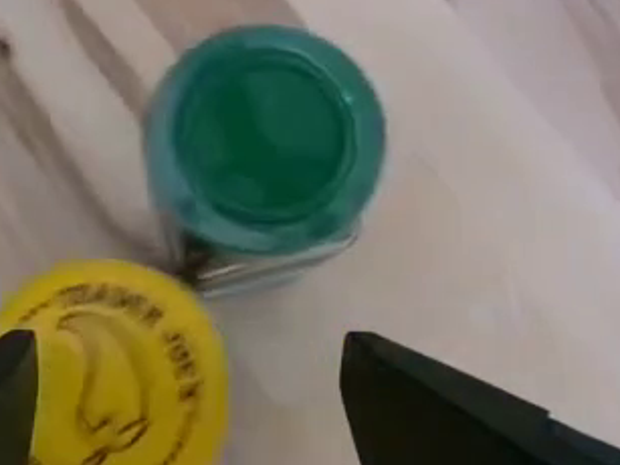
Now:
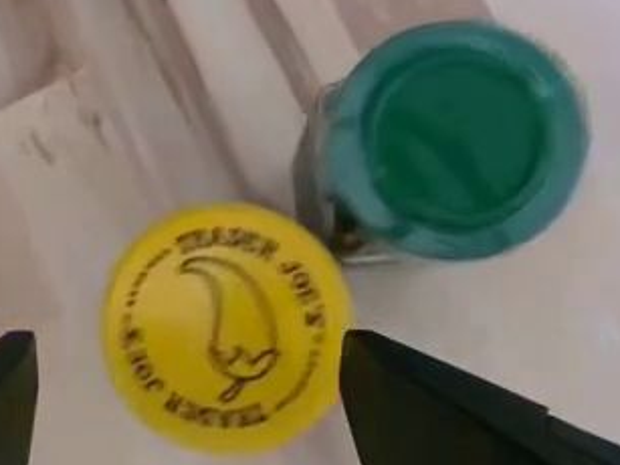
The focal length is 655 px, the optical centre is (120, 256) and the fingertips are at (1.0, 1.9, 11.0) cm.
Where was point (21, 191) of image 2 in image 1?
out of view
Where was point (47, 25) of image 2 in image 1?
out of view
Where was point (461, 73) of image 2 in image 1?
[258, 76]
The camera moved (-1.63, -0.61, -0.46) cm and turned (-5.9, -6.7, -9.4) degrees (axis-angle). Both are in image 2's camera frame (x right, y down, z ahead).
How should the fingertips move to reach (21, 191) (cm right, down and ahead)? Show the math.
Match in image 1: out of view, so can't triangulate
Depth by eye ≈ 24.9 cm
Right of the camera = (x − centre x) × depth ÷ focal length = (21 − 120) × 24.9 ÷ 655 = -3.8 cm
Down from the camera = (y − centre y) × depth ÷ focal length = (191 − 256) × 24.9 ÷ 655 = -2.5 cm
Offset = (right, down, depth) − fingertips = (-3.8, -2.5, 24.9) − (1.0, 1.9, 11.0) = (-4.8, -4.4, 13.9) cm
Is that point where the fingertips would close? no
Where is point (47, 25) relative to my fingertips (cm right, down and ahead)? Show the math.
Match in image 1: out of view, so can't triangulate
Depth by eye ≈ 25.1 cm
Right of the camera = (x − centre x) × depth ÷ focal length = (47 − 120) × 25.1 ÷ 655 = -2.8 cm
Down from the camera = (y − centre y) × depth ÷ focal length = (25 − 256) × 25.1 ÷ 655 = -8.9 cm
Offset = (right, down, depth) − fingertips = (-2.8, -8.9, 25.1) − (1.0, 1.9, 11.0) = (-3.8, -10.8, 14.1) cm
Is that point where the fingertips would close? no
